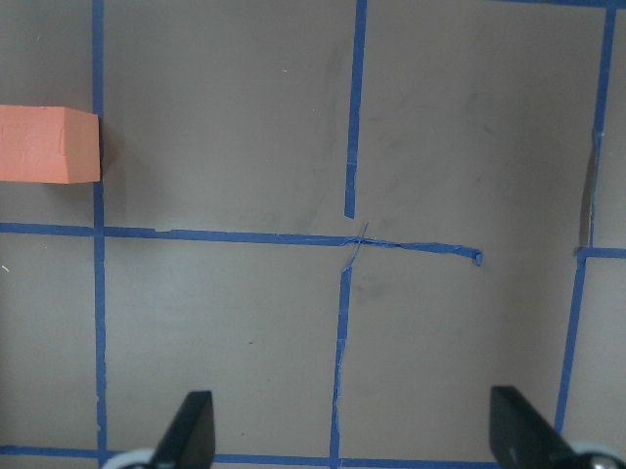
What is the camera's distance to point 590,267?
0.46m

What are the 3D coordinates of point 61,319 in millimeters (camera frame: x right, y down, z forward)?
(-254, 84, 455)

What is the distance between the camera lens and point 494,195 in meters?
0.45

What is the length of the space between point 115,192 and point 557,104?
1.420ft

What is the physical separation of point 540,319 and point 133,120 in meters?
0.45

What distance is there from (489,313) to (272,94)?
30.6 cm

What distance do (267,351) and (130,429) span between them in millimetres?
167

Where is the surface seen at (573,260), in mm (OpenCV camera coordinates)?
(261, 24, 456)

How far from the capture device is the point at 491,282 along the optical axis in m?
0.46

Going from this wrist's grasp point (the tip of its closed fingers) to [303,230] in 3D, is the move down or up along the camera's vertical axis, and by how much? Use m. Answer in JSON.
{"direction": "up", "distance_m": 0.064}

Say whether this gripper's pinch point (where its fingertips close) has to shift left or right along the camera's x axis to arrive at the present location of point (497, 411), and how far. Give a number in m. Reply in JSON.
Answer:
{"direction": "right", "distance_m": 0.044}

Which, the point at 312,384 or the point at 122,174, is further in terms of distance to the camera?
the point at 312,384

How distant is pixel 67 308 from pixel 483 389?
0.43m

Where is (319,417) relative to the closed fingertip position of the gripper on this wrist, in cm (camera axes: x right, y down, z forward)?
(-0.7, 13.2, 31.4)

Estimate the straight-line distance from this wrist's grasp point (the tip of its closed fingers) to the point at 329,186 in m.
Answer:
0.30

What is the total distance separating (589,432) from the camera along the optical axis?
0.48 meters

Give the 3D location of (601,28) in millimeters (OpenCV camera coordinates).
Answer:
(270, -196, 425)

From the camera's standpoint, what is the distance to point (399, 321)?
18.18 inches

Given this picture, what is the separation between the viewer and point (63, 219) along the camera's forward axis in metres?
0.44

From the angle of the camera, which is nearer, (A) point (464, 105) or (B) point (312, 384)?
(A) point (464, 105)

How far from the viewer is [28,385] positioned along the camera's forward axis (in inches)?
18.25

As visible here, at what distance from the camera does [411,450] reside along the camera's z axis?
48.2 cm

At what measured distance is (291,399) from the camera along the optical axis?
0.47m

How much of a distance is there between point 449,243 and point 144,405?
35.3 cm
